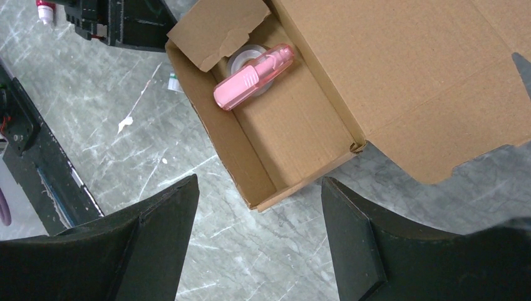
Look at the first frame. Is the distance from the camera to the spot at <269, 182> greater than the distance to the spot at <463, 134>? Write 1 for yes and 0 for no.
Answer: 1
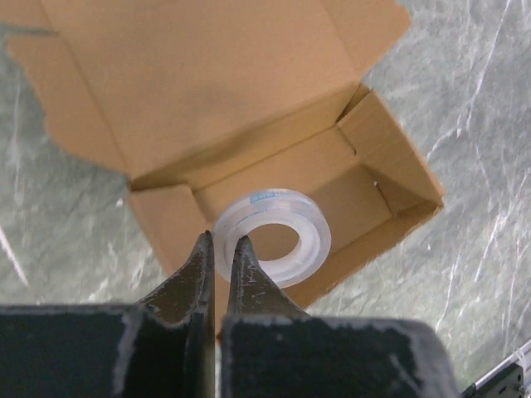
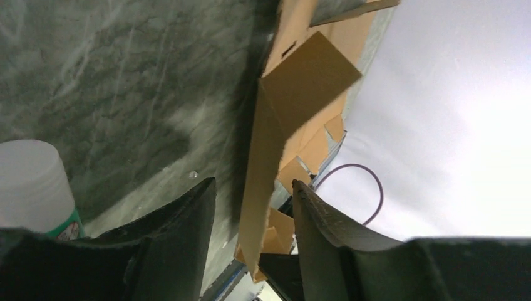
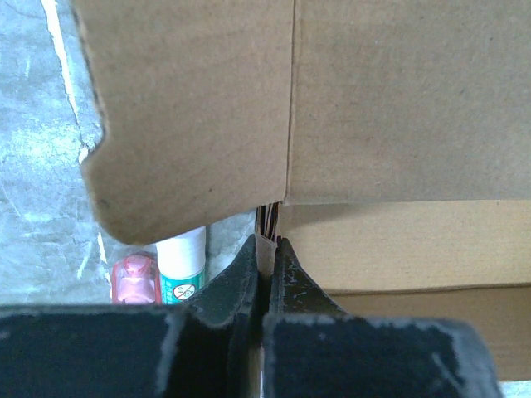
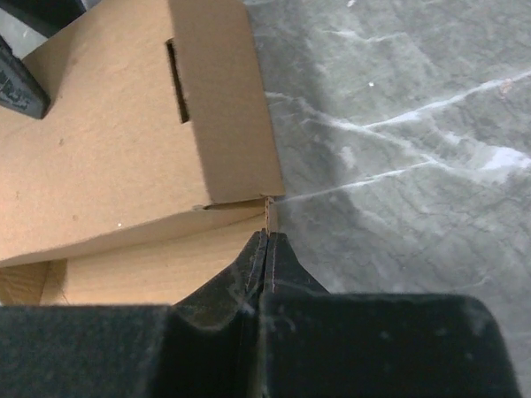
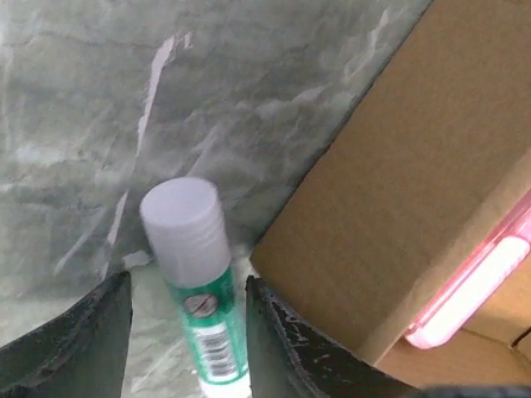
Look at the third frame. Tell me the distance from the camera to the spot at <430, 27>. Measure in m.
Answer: 0.507 m
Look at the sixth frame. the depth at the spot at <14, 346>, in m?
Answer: 0.087 m
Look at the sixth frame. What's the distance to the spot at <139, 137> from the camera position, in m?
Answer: 0.125 m
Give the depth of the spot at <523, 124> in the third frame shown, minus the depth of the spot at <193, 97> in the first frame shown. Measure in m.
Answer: 0.239 m
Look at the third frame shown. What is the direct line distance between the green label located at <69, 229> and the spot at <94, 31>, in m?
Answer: 0.065 m
